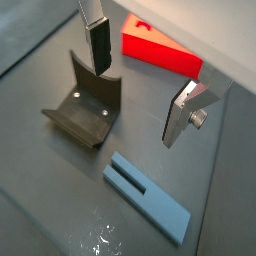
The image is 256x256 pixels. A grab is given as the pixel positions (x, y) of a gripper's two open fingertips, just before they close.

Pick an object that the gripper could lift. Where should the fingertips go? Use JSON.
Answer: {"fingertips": [[134, 216], [152, 176]]}

